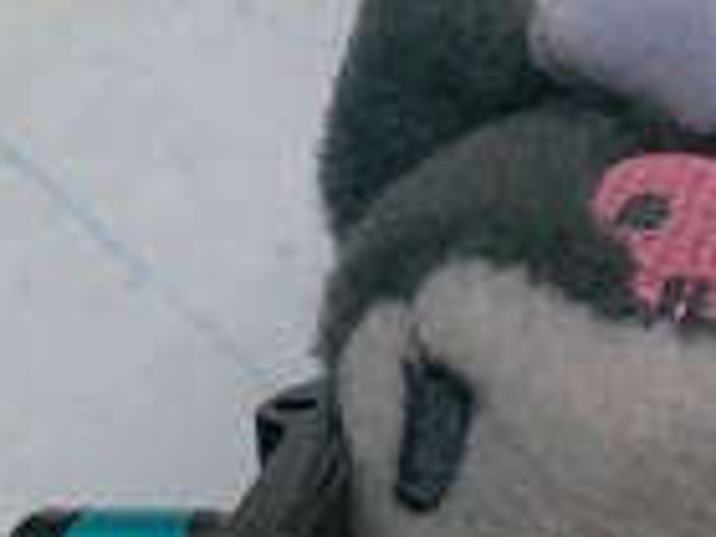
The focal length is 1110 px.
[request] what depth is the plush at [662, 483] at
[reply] ~7.0 cm
